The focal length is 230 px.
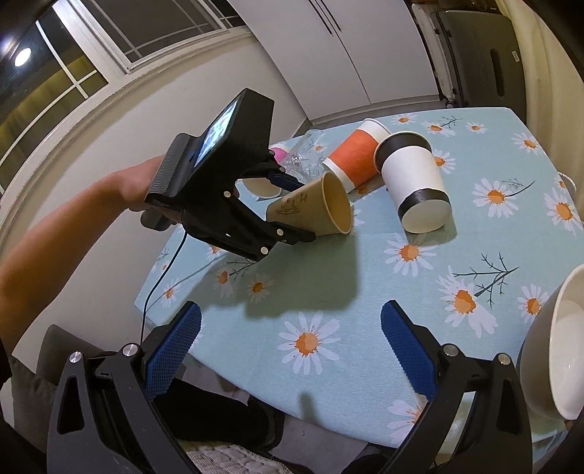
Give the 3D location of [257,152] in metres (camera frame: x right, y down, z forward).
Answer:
(-0.020, -0.056, 0.132)

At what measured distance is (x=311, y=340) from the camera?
200 millimetres

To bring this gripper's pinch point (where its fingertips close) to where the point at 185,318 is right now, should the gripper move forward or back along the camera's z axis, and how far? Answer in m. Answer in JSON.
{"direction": "back", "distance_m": 0.036}

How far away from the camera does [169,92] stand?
0.719 m

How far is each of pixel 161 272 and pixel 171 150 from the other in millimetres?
366

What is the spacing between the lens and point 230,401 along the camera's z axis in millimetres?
439

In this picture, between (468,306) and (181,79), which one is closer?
(468,306)

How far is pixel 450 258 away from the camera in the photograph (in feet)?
0.562

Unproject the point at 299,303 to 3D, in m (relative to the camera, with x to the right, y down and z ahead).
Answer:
(0.011, 0.065, 0.234)

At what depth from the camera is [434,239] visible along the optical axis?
0.192 metres

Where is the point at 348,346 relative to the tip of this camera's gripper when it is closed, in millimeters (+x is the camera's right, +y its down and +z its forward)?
(51, 56, 49)

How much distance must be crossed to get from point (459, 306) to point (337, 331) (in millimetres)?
114

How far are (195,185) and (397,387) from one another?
22.3cm

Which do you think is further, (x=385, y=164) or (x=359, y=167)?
(x=359, y=167)

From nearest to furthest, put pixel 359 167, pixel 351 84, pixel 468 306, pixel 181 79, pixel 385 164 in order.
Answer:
pixel 468 306 < pixel 385 164 < pixel 359 167 < pixel 181 79 < pixel 351 84

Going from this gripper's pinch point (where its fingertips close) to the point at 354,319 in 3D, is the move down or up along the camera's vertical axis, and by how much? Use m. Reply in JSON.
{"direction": "down", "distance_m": 0.035}

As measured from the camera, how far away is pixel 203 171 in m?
0.143

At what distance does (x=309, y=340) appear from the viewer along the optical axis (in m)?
0.201

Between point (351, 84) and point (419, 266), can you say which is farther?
point (351, 84)

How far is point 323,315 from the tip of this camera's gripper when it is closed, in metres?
0.094

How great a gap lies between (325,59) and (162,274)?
153.6cm

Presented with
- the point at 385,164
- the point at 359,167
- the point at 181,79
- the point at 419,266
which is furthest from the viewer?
the point at 181,79

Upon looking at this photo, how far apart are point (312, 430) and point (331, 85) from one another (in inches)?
71.51

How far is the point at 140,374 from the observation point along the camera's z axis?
57mm

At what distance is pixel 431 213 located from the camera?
0.174m

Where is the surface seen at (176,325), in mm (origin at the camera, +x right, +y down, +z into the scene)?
(-50, 37, 85)

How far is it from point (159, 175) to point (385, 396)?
26.3cm
